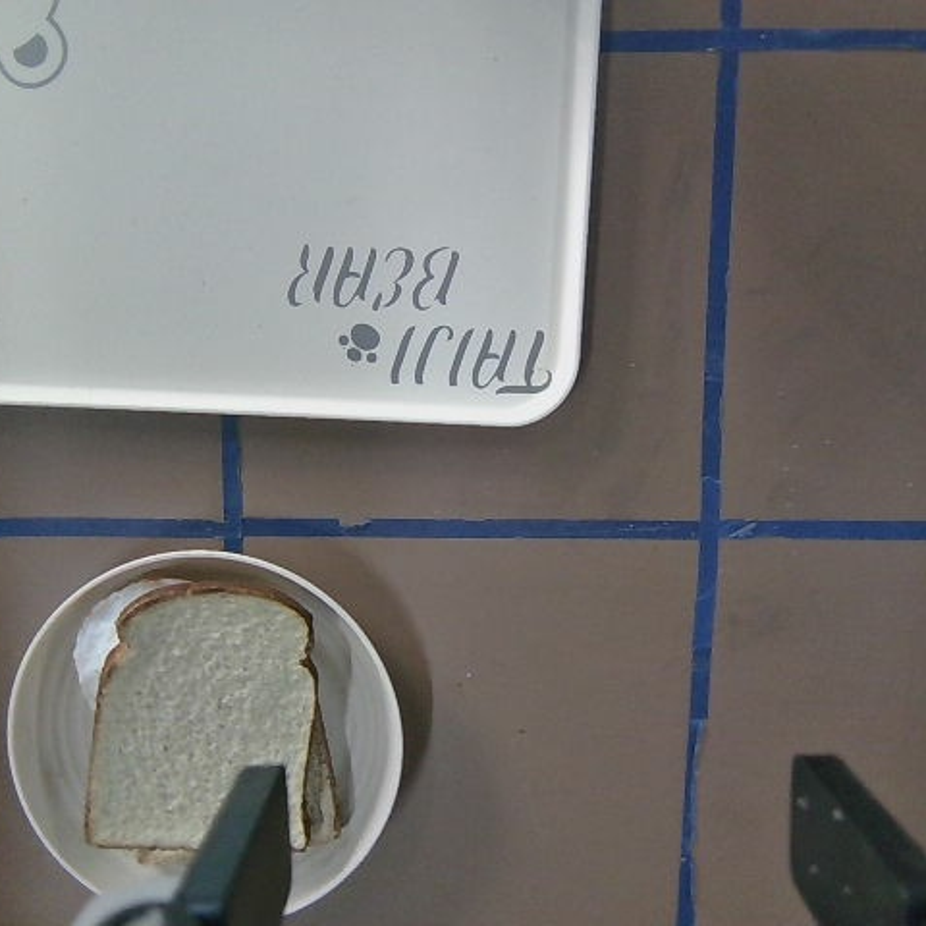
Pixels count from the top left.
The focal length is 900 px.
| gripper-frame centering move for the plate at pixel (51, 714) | Left by 22.7 cm / down by 10.4 cm. |
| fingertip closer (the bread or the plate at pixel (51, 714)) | The bread. |
